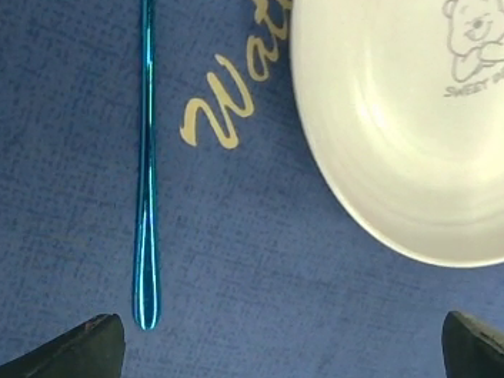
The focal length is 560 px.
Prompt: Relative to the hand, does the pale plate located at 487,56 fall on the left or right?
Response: right

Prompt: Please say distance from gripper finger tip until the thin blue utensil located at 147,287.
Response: 10 centimetres

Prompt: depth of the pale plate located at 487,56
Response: 25 centimetres

